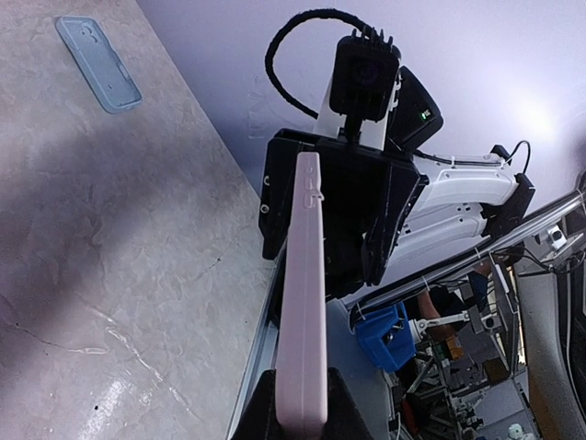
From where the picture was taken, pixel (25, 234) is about 173 millimetres away.
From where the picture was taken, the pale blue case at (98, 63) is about 313 millimetres away.
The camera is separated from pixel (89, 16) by 329 millimetres.
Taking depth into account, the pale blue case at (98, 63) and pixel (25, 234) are 247 millimetres apart.
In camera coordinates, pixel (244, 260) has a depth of 454 millimetres.
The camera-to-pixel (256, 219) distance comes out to 559 millimetres.
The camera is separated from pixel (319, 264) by 99 millimetres.
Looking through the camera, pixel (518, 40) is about 495 millimetres away.
